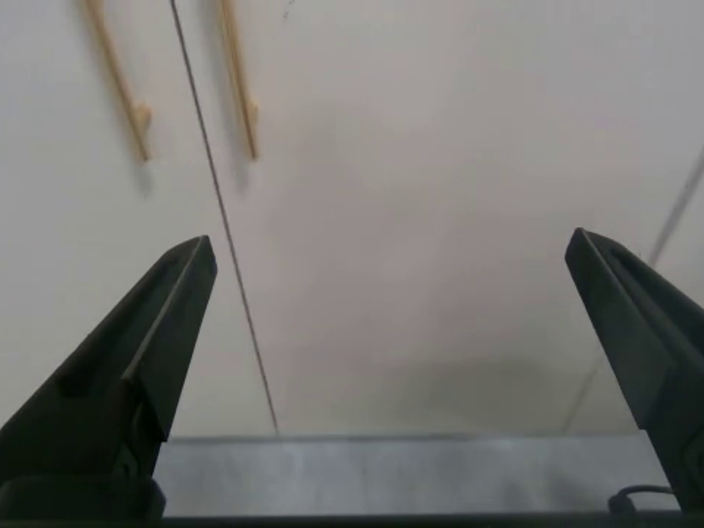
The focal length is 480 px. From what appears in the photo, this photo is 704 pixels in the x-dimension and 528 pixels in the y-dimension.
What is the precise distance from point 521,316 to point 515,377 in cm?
11.8

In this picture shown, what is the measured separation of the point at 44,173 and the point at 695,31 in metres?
0.491

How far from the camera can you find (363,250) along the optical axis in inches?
17.40

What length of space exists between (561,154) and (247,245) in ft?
0.911

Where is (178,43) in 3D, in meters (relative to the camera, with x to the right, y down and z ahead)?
(-0.116, -0.146, 0.317)

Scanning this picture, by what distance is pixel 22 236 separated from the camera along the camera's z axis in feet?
1.415

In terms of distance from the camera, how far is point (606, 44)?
317 mm

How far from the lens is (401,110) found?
350 millimetres

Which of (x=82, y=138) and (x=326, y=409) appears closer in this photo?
(x=82, y=138)

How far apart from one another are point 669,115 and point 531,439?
23.81 inches

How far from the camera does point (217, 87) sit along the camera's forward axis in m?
0.338

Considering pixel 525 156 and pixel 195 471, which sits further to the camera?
pixel 195 471

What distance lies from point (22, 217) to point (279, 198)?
22.8 cm

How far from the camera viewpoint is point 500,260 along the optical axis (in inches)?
17.71

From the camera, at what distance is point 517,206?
408 mm

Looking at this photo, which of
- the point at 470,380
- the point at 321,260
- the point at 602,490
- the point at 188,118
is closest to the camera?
the point at 188,118

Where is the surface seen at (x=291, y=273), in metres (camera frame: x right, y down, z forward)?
(-0.059, 0.009, 0.463)

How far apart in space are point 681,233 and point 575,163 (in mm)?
141

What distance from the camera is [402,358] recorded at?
0.556 m

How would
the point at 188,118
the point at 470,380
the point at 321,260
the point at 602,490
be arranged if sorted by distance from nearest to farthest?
the point at 188,118, the point at 321,260, the point at 470,380, the point at 602,490

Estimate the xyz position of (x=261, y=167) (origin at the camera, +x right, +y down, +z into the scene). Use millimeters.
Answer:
(-72, -77, 383)

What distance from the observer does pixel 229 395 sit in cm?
61.0
